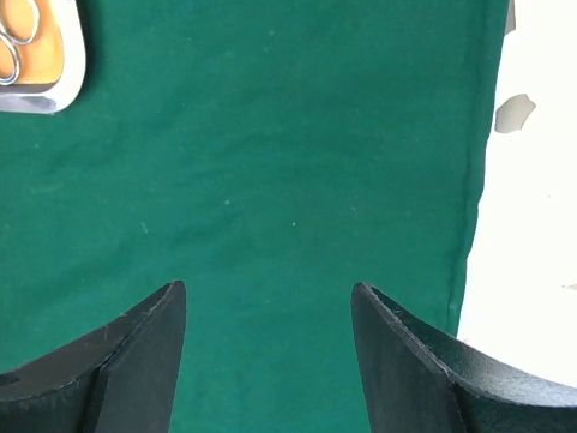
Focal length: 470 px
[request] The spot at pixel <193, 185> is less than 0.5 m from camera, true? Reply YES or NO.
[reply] YES
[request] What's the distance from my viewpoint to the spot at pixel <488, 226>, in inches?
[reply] 9.3 in
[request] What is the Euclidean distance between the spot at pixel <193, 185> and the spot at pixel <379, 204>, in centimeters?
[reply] 10.2 cm
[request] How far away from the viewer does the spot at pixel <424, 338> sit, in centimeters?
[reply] 9.6 cm
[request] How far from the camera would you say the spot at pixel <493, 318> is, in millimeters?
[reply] 259 mm
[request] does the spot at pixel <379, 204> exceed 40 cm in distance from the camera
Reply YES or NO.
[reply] NO
